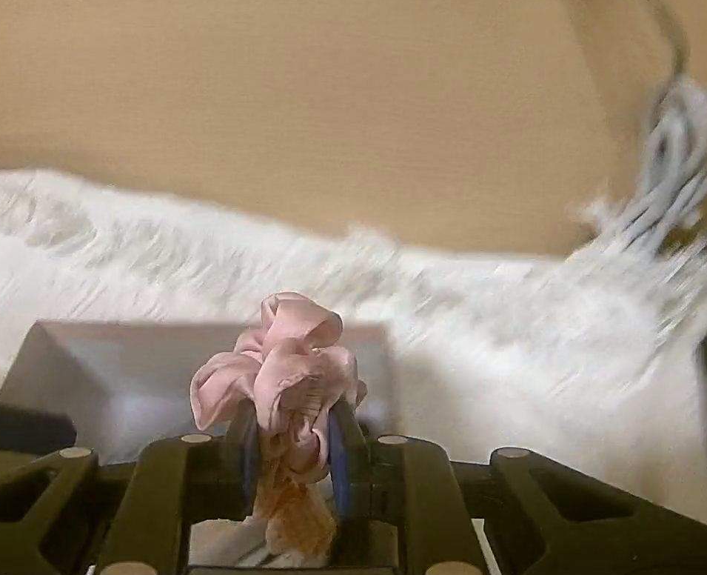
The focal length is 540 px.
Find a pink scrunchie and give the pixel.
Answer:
[276,376]

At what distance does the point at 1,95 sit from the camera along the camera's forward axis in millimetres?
312

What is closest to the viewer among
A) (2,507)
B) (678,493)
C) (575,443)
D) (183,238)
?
(2,507)

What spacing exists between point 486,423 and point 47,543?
0.818 ft

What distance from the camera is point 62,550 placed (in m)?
0.060

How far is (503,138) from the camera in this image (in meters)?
0.275

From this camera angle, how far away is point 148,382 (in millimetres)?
289

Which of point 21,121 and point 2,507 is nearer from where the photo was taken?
point 2,507

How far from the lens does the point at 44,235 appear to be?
31.2 cm

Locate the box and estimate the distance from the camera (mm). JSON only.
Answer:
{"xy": [136, 370], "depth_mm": 282}

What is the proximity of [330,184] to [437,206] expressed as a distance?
62mm

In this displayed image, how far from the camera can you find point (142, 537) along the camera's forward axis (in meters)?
0.060

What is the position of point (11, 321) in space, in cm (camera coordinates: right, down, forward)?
(-22.4, 2.3, 31.1)

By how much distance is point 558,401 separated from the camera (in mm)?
279

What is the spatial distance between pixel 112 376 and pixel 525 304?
234 mm

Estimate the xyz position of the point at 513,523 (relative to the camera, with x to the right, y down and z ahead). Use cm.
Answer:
(2.4, 3.4, 7.3)

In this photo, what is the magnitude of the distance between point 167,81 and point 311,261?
136mm

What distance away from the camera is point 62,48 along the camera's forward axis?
0.283 metres

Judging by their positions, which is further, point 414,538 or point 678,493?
point 678,493
